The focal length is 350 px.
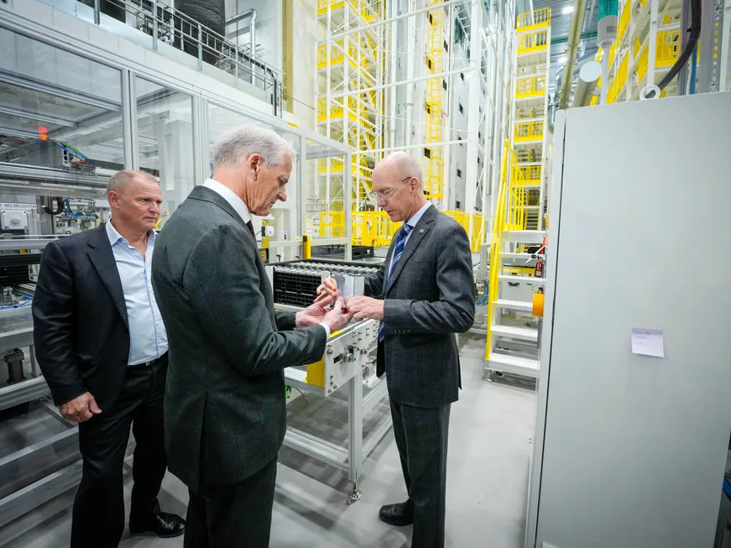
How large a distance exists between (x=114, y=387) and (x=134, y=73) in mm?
1895

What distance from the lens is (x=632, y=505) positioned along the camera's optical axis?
133 cm

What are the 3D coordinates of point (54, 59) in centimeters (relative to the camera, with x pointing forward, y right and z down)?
(341, -289, -200)

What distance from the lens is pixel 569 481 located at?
1430 mm

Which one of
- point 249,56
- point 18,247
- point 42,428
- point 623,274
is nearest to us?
point 623,274

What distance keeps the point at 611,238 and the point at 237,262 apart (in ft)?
4.34

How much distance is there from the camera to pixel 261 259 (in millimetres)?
1101

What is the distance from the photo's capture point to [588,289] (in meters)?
1.33

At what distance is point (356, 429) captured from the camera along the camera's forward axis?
214cm

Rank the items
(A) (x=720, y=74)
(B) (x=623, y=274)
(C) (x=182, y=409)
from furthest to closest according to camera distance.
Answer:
(A) (x=720, y=74) > (B) (x=623, y=274) > (C) (x=182, y=409)

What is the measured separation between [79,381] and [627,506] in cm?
237

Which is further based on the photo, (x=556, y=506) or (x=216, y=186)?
(x=556, y=506)

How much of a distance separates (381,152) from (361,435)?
6.68 meters

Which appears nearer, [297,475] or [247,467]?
[247,467]

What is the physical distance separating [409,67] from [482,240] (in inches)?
213

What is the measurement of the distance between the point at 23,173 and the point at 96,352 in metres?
1.14

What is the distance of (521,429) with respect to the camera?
2.90 meters

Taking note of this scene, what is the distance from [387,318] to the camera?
1.38 meters

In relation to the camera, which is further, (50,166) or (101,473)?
(50,166)

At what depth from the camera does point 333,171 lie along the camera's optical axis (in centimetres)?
798

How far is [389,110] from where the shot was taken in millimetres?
9171

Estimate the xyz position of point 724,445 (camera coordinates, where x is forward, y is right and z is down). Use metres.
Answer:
(1.18, 1.29, 0.62)

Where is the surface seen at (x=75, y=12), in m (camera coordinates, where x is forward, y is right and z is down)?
(4.21, -3.34, -3.03)
